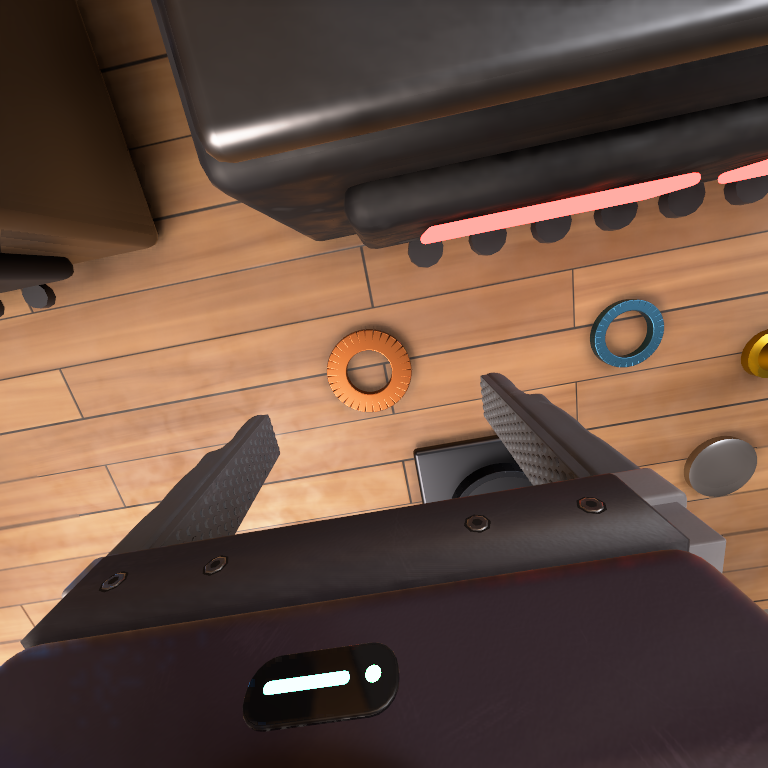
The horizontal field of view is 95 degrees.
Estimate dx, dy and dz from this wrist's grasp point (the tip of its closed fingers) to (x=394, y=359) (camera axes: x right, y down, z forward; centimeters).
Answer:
(1.5, -4.2, 18.2)

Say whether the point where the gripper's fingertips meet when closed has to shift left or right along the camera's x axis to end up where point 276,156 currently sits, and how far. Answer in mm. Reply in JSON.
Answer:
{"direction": "left", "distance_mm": 36}

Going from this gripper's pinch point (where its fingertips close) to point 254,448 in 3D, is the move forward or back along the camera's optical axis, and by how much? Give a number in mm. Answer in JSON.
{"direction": "back", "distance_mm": 26}

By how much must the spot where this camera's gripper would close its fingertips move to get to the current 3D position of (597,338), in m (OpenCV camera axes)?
(0.223, -0.063, 0.175)

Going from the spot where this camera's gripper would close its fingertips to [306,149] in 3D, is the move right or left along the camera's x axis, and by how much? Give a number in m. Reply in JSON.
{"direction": "left", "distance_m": 0.025}

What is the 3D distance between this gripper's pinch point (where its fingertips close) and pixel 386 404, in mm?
197

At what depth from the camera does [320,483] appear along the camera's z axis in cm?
42.2

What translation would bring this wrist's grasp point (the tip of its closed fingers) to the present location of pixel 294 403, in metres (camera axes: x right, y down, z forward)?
(-0.096, 0.005, 0.207)

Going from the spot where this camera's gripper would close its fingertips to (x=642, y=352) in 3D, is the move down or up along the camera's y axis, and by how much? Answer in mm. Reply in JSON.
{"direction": "up", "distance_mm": 49}

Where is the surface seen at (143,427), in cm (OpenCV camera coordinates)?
(-27.5, 5.0, 40.1)

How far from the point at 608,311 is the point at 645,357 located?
0.067 metres

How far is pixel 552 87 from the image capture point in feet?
0.375

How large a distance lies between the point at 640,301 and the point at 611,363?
0.066 m

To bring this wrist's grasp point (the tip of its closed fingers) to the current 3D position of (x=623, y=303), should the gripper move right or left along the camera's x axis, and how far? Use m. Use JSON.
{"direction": "right", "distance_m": 0.243}

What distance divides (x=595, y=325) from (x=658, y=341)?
67 millimetres

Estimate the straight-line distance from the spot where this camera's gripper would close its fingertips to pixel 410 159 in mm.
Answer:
116

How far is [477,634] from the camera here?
0.045 m

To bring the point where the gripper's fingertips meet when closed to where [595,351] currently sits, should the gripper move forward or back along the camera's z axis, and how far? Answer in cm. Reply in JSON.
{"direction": "forward", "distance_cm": 18.3}

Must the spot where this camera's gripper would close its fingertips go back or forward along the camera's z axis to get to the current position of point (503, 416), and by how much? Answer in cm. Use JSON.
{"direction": "back", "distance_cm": 3.9}

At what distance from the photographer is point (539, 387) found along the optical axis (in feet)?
1.268
